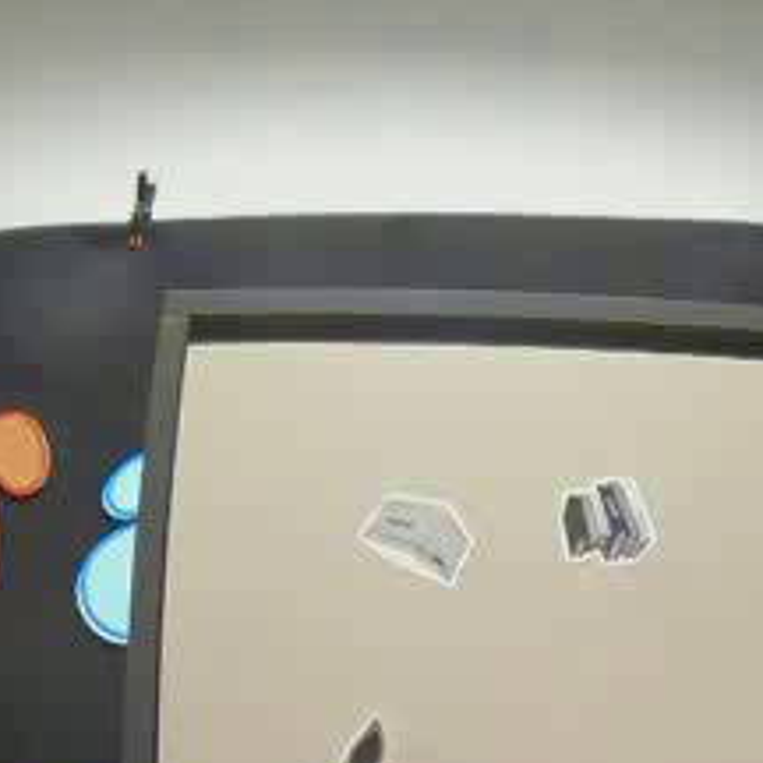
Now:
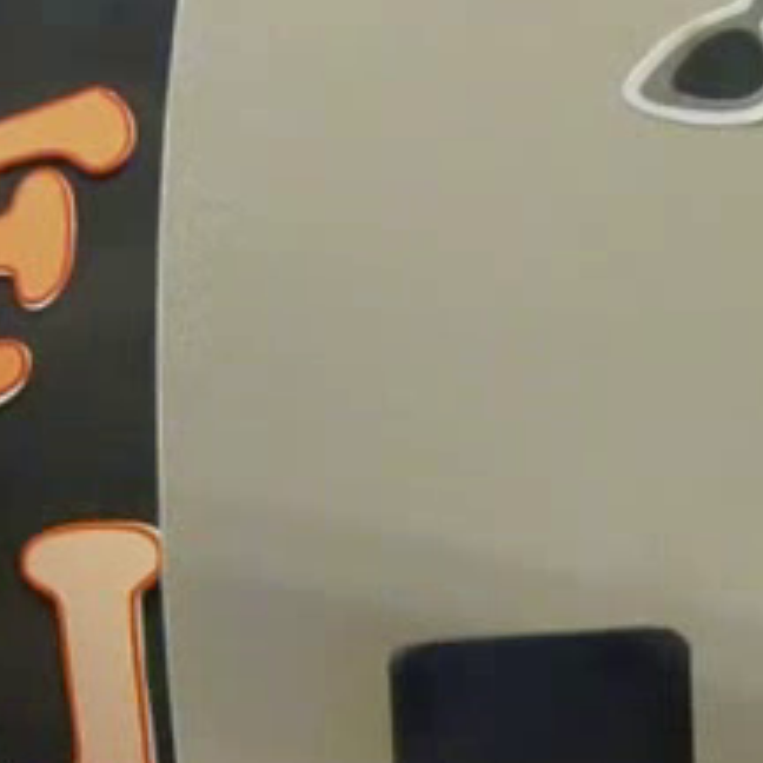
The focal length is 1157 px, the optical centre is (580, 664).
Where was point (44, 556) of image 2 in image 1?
out of view
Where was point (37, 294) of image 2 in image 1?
out of view
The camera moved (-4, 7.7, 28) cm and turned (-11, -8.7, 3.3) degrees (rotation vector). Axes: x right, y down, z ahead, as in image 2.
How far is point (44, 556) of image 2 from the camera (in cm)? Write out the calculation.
Match in image 1: out of view, so can't triangulate
Estimated depth ≈ 72.5 cm
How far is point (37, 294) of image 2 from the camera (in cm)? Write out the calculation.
Match in image 1: out of view, so can't triangulate
Estimated depth ≈ 74.9 cm
